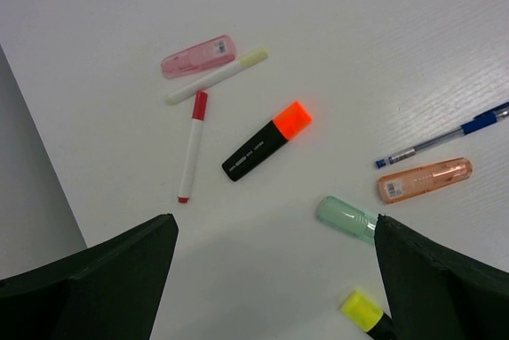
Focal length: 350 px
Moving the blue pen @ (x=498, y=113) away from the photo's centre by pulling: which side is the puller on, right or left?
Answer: right
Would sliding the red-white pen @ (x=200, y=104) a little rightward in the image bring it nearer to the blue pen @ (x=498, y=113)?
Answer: yes
